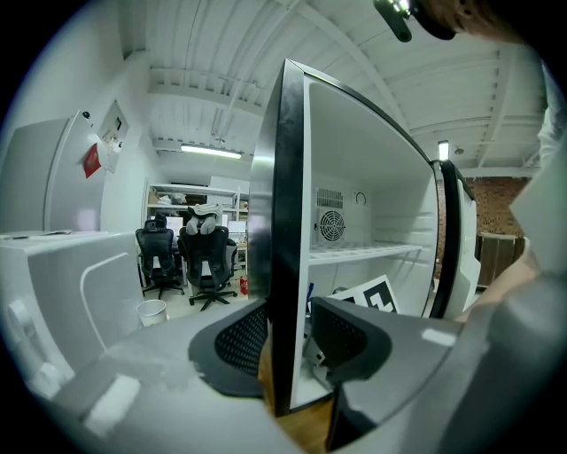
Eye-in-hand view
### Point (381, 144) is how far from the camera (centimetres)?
18.2cm.

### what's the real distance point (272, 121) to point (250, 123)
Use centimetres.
273.4cm.

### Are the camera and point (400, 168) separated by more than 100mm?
Yep.

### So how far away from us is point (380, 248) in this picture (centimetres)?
23.0cm.

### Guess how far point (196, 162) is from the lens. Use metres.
2.818m.

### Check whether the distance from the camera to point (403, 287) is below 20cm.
Nope.

